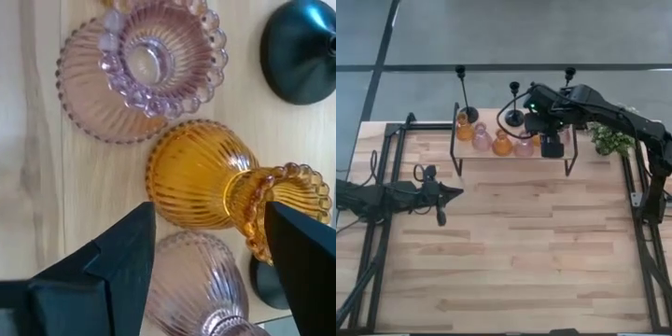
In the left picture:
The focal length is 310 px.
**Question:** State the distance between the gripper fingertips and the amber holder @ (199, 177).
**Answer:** 4.5 cm

